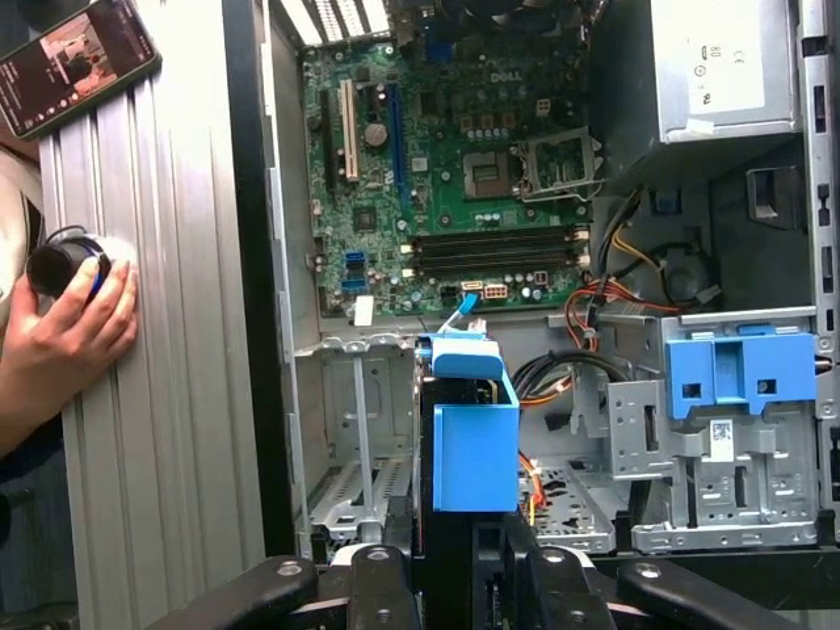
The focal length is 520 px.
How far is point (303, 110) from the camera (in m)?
0.466
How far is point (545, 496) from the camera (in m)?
0.385
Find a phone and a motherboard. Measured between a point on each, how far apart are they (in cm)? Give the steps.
Phone: pixel (100, 49), depth ≈ 48.9 cm
Motherboard: pixel (453, 151), depth ≈ 45.9 cm
Difference across the image ≈ 35.1 cm
Depth difference = 48.9 - 45.9 = 3.0 cm
Distance = √(difference across the image² + depth difference²) = √(35.1² + 3.0²) = 35.2 cm
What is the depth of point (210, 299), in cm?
50.1
